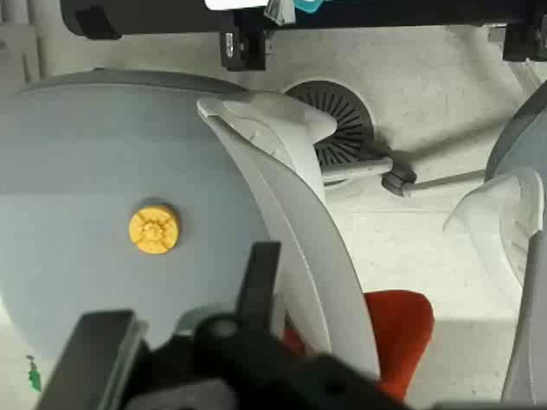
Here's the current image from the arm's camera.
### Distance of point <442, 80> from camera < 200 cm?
Yes.

